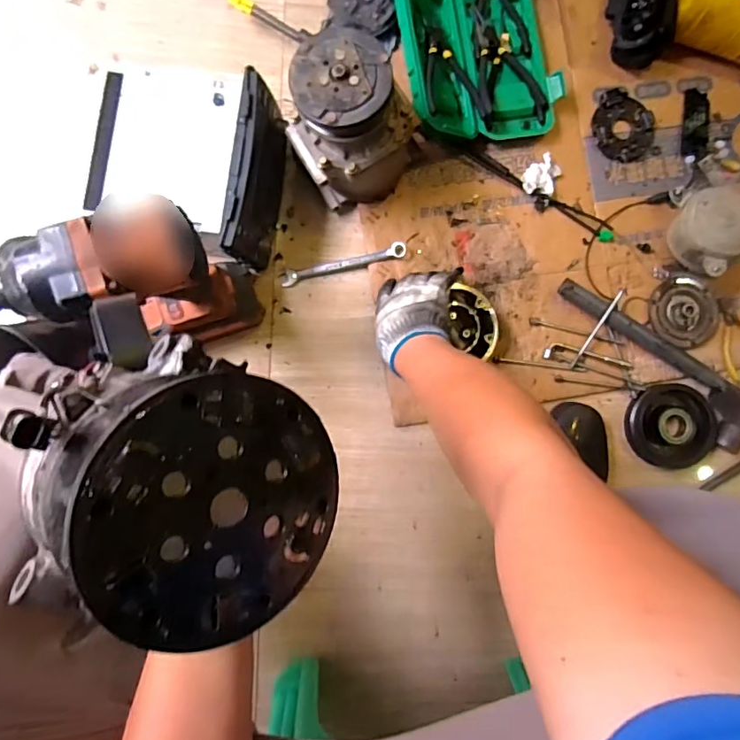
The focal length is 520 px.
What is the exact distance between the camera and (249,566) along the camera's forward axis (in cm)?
23.4

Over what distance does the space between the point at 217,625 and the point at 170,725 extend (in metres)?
0.147

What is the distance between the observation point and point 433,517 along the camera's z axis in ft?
2.270

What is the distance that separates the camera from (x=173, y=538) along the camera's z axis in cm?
21.3

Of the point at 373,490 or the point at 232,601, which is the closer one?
the point at 232,601

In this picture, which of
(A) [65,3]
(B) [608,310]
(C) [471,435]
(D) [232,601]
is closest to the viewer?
(D) [232,601]

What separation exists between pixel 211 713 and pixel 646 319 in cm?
66.2

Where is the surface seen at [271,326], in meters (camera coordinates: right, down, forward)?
(-0.128, -0.059, 0.704)

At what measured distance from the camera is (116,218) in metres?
0.414

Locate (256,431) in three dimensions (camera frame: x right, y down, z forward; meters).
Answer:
(-0.049, 0.027, 0.235)

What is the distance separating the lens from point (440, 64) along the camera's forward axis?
2.164 ft

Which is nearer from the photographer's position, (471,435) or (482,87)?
(471,435)

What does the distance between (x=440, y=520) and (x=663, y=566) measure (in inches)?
18.82

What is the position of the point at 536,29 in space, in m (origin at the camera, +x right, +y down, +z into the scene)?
(0.234, -0.472, 0.690)

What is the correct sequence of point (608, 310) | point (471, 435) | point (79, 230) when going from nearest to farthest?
point (471, 435), point (79, 230), point (608, 310)

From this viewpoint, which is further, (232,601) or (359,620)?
(359,620)

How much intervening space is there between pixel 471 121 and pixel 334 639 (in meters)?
0.705

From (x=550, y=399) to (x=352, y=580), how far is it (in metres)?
0.358

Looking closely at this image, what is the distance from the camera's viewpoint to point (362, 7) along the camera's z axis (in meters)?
0.690

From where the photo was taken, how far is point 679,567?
227 millimetres

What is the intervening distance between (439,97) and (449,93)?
2.0 cm

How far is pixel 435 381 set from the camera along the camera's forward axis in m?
0.448

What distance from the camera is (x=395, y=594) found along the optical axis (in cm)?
68.8
